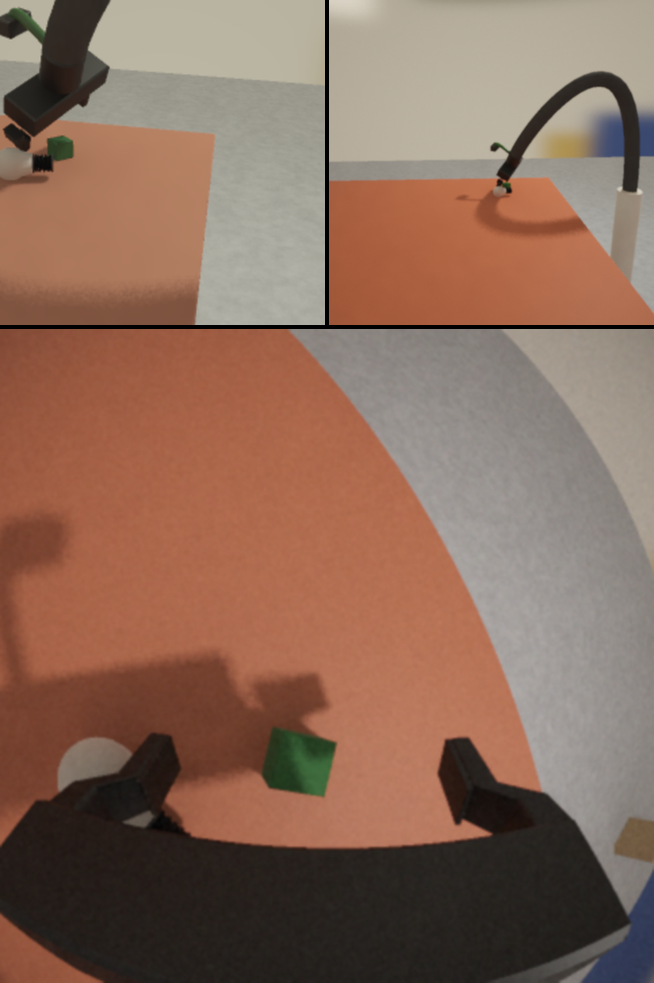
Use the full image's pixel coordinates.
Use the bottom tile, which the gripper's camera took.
the cube at x=299, y=762 camera distance: 14.9 cm.
camera range to point x=511, y=576: 146.6 cm.
point x=369, y=755 camera range: 19.0 cm.
